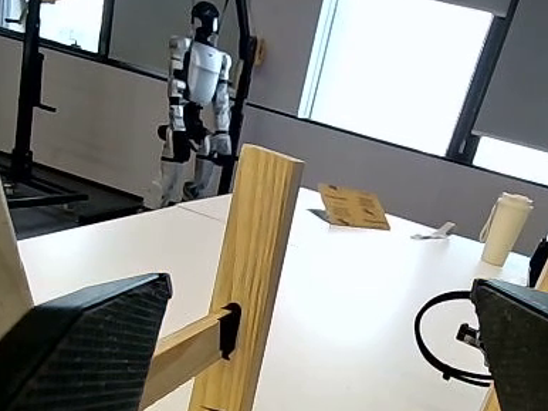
Check whether the distance from the camera to the spot at x=358, y=195 is below 53 cm. Answer: No.
Estimate depth: the spot at x=371, y=236. I need it in centimetres. Use a full sentence. Answer: From the viewpoint of this photo, the spot at x=371, y=236 is 105.5 cm away.
What's the depth of the spot at x=67, y=320 in this frame? I need it in centimetres. Use a full sentence. Answer: Measured from the camera, the spot at x=67, y=320 is 6.8 cm away.
How far into the scene is the spot at x=489, y=309, counting from the camera? I need it in centimetres. Use a full sentence. Answer: The camera depth at the spot at x=489, y=309 is 8.5 cm.
Okay, the spot at x=215, y=404 versus the spot at x=338, y=208: which one's closer to the camera? Use a full sentence. Answer: Measured from the camera, the closer of the spot at x=215, y=404 and the spot at x=338, y=208 is the spot at x=215, y=404.
Distance of the spot at x=129, y=384 from camera < 10 cm? Answer: Yes.
Calculate the distance from the spot at x=129, y=384 to the spot at x=358, y=195. I need it in centimetres. Use a full sentence. Answer: From the spot at x=129, y=384 to the spot at x=358, y=195 it is 113.3 cm.
how far apart the spot at x=338, y=208 and the spot at x=215, y=404
I need it in centimetres. Use a full sentence. Answer: A string stretched from the spot at x=338, y=208 to the spot at x=215, y=404 would measure 90.0 cm.
